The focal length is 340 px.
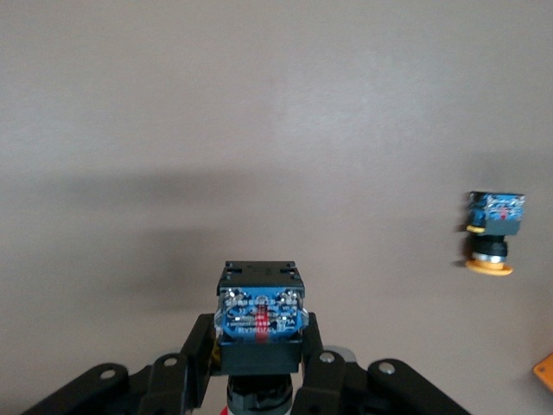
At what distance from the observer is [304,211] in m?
0.322

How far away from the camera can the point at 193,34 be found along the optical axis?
0.953ft

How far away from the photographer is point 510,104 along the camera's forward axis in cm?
31.1

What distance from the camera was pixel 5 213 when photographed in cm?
31.2

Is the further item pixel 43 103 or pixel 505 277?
pixel 505 277

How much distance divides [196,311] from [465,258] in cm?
27.7

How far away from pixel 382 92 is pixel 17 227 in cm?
36.5

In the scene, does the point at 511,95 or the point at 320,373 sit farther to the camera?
the point at 511,95

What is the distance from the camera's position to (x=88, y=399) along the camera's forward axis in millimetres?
95

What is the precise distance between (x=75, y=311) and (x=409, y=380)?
1.110 ft

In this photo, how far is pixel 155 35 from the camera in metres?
0.290

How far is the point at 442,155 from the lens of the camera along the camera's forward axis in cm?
31.7

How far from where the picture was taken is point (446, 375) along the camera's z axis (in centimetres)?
36.0

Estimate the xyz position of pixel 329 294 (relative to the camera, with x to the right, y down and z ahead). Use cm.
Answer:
(5.2, 8.7, 33.8)

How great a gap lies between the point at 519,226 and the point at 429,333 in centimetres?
13.9

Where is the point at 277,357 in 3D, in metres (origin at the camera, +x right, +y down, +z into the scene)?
(0.000, 0.059, 0.131)

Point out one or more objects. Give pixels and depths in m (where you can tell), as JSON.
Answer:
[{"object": "orange block", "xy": [544, 373]}, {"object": "yellow-orange cap", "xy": [490, 268], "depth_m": 0.310}, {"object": "button", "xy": [259, 316], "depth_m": 0.131}]
